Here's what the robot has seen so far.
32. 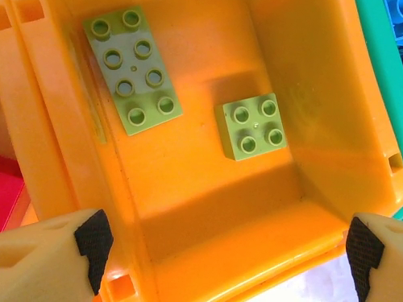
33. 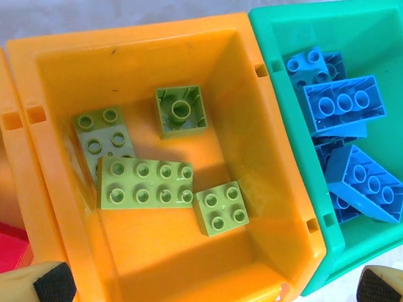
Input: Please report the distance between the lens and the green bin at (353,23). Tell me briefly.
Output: 19.3 cm, roughly.
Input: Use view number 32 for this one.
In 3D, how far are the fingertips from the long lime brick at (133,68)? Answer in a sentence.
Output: Distance is 10.2 cm.
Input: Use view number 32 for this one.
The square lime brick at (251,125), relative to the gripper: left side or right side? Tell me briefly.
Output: Right, judging by the image.
